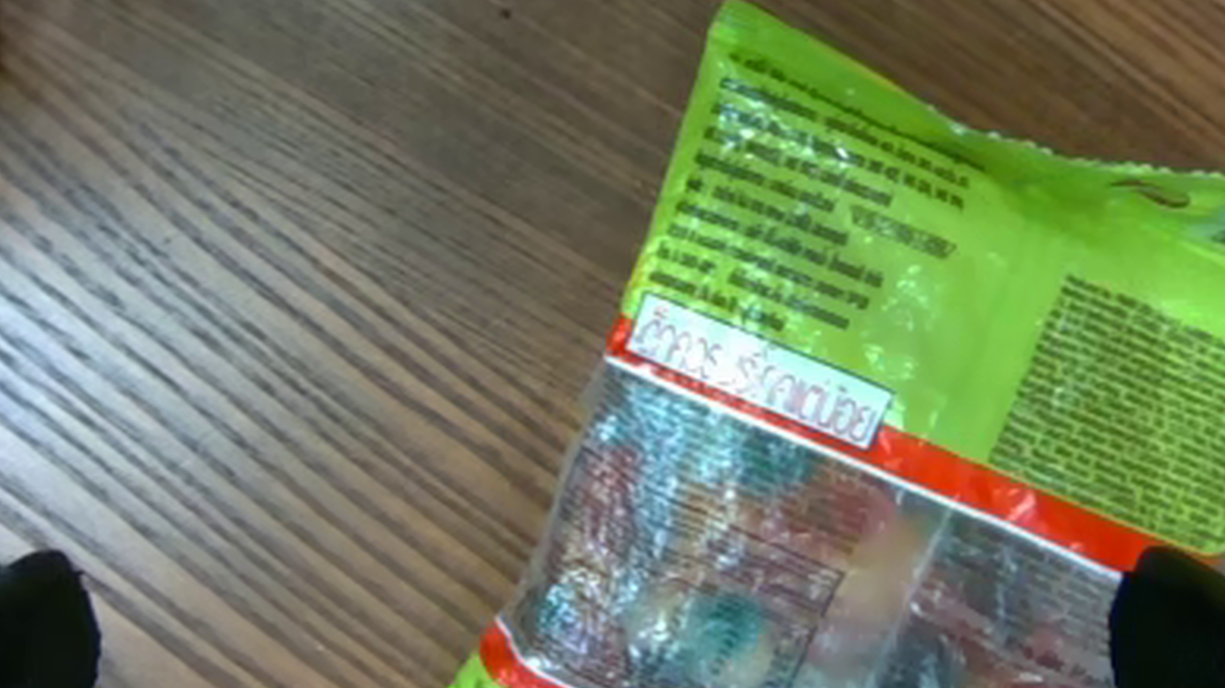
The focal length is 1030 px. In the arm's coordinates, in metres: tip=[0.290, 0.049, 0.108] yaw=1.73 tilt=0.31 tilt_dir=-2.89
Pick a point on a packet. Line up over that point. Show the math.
Packet: pixel (980, 351)
Going straight down, the gripper lands at: (624, 342)
Error right in the image ≈ 0.065 m
Error up in the image ≈ 0.002 m
Image right, in the arm's axes = (cos(yaw), sin(yaw)) = (cos(1.73), sin(1.73)) = (-0.159, 0.987)
Image up, in the arm's axes = (-sin(yaw), cos(yaw)) = (-0.987, -0.159)
Move = error right × image right + error up × image up = 0.065 × (-0.159, 0.987) + 0.002 × (-0.987, -0.159) = (-0.012, 0.064) m
Target = tip + move = (0.290, 0.049) + (-0.012, 0.064) = (0.278, 0.113) m
Length of the move = √((-0.012)² + 0.064²) = 0.065 m
Already lined up (within 0.02 m)? 0.065 ≥ 0.02, so no
